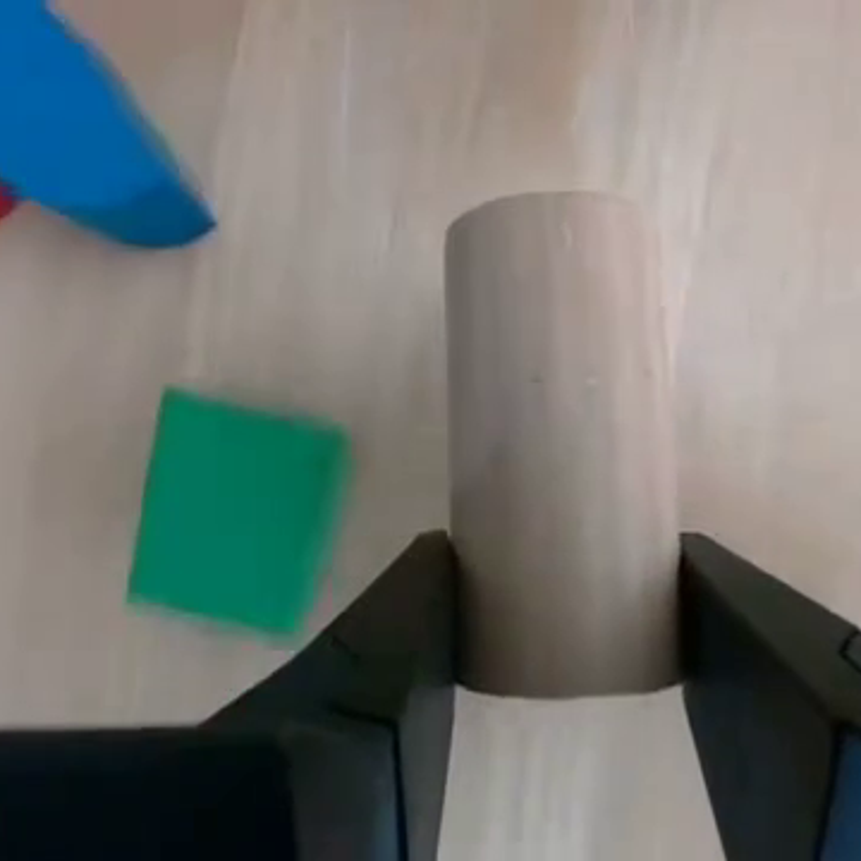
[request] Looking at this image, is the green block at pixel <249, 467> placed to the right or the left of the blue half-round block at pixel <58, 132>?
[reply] right
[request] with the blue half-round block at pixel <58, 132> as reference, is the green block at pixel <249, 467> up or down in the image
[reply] down
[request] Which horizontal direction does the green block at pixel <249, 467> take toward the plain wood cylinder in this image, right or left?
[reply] right
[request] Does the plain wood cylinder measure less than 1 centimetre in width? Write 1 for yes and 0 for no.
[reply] 0
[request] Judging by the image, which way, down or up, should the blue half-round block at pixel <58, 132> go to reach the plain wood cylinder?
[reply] down
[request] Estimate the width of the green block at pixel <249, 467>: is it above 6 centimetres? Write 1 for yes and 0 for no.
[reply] 0
